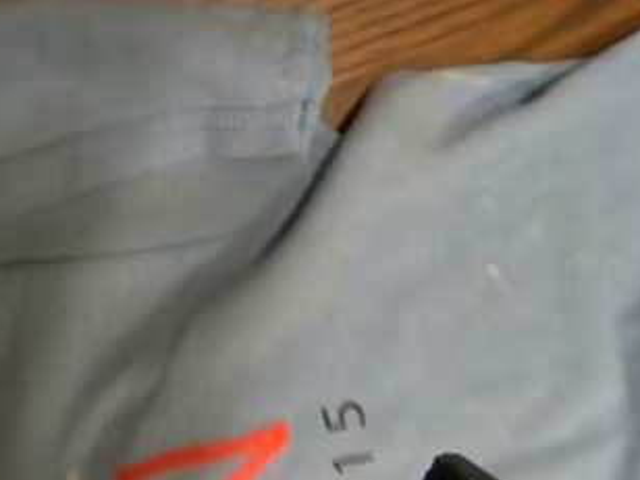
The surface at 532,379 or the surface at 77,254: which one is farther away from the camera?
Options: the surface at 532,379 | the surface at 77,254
the surface at 532,379
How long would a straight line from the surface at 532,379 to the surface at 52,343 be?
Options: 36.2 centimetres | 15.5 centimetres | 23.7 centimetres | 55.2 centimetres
15.5 centimetres
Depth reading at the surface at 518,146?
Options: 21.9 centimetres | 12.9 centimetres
21.9 centimetres
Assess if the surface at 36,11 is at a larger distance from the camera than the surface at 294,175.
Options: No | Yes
No
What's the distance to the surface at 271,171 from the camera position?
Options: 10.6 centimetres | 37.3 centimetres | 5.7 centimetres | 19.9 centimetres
19.9 centimetres
